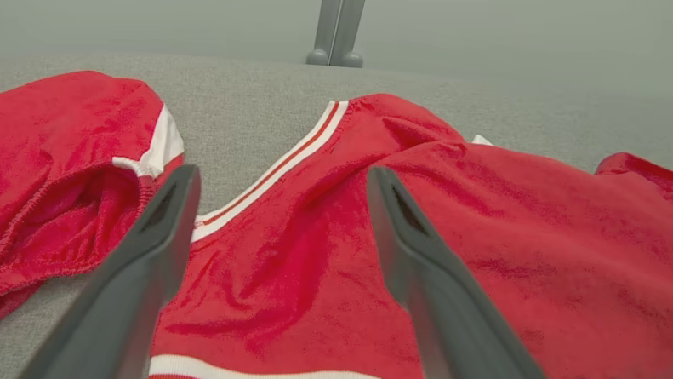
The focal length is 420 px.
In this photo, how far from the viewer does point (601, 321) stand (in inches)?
9.60

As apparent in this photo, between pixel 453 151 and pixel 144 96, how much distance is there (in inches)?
8.43

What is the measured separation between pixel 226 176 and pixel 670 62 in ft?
3.207

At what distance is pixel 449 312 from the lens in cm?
7.3

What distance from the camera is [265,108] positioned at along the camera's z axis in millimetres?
363

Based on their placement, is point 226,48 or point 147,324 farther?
point 226,48

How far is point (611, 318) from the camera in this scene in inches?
9.63

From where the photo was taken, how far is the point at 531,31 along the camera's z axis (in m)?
0.790

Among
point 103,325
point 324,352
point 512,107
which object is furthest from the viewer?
point 512,107

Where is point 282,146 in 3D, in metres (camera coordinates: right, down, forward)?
(-0.043, -0.035, 0.328)

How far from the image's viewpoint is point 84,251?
21.8 cm

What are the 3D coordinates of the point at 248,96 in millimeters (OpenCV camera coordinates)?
(-81, -87, 375)

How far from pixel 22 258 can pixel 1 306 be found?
25mm

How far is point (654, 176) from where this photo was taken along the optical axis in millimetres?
348

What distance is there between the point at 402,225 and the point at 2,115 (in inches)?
12.67

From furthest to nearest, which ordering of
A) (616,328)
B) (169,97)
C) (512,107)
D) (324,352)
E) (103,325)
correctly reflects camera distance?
1. (512,107)
2. (169,97)
3. (616,328)
4. (324,352)
5. (103,325)

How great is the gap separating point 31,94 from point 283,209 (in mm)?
228

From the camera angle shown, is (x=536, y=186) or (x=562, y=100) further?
(x=562, y=100)

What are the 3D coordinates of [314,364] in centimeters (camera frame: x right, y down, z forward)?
(-1.1, 8.3, 20.7)

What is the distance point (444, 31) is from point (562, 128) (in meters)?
0.396

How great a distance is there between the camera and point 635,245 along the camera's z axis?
27.9 cm

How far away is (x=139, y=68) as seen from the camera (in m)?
0.389

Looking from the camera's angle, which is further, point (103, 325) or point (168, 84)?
point (168, 84)
